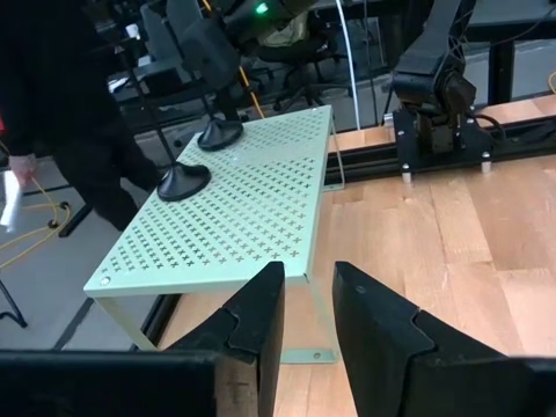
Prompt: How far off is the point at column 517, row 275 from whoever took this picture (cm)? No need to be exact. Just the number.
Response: 38

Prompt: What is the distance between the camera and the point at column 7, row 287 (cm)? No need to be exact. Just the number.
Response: 226

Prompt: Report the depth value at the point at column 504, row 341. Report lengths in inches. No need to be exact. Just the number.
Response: 13

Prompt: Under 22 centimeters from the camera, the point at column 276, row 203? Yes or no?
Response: no

